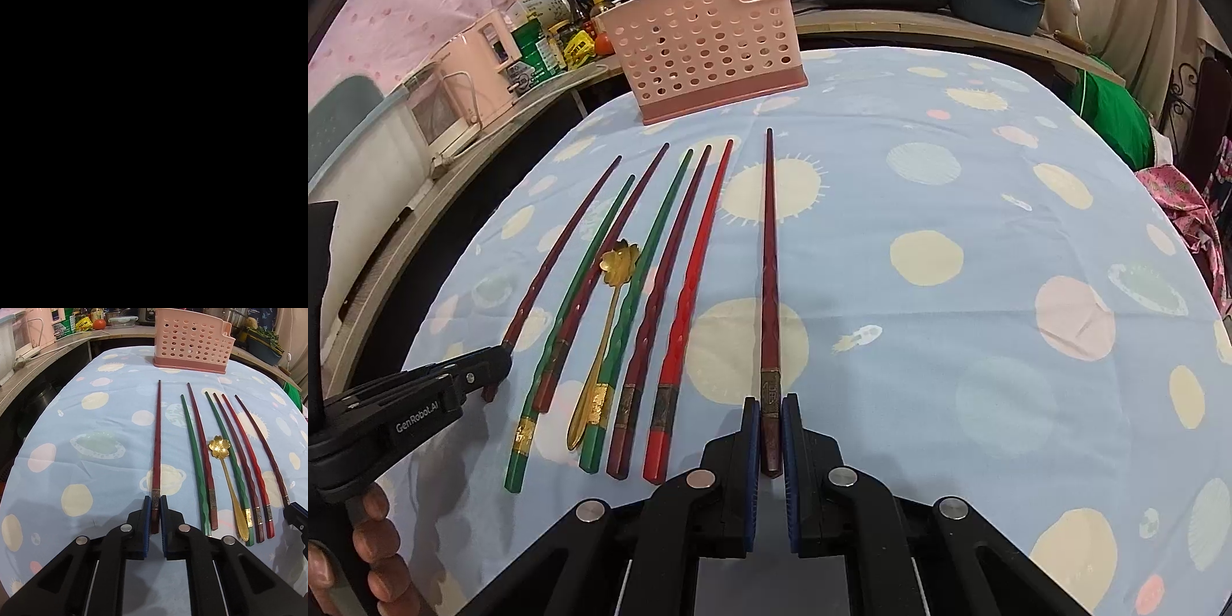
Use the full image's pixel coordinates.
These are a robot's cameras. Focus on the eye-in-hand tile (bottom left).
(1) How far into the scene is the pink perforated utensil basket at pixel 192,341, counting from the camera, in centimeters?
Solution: 22.1 centimeters
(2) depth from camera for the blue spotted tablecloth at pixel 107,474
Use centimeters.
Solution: 14.2 centimeters
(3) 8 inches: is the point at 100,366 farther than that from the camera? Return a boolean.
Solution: true
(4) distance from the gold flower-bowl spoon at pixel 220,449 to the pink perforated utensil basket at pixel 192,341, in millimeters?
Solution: 251 millimeters
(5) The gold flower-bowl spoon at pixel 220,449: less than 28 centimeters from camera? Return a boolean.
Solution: true
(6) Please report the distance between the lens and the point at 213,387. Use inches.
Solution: 9.5 inches
